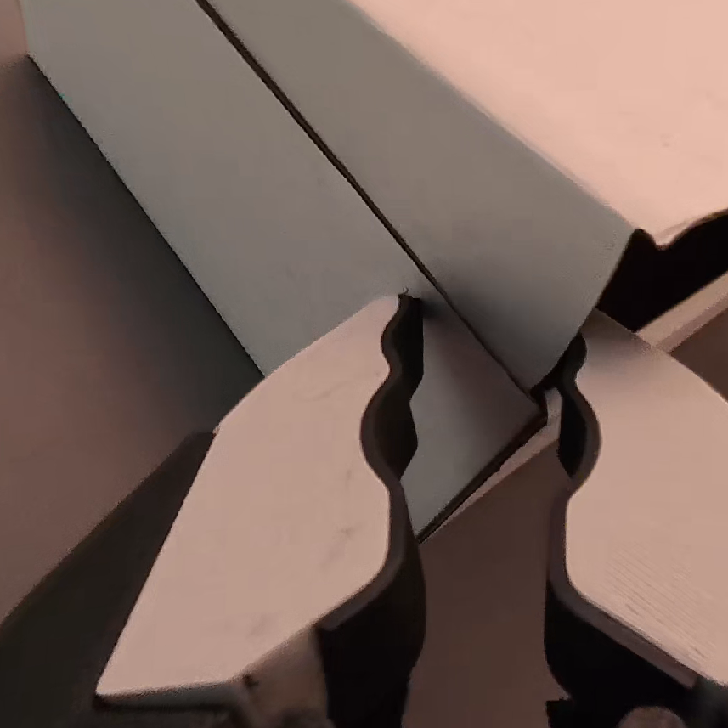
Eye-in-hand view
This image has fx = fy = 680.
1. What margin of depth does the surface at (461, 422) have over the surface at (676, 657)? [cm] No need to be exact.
8 centimeters
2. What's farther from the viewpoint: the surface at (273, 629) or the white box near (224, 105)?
the white box near (224, 105)
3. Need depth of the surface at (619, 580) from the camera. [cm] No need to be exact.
7 centimeters
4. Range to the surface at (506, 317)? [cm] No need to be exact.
12 centimeters
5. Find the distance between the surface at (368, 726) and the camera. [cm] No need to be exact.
19 centimeters
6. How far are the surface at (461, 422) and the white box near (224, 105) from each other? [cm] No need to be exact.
10 centimeters
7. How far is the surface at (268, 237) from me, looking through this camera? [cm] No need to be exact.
19 centimeters
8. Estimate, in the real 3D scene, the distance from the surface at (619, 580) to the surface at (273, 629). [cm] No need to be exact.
4 centimeters
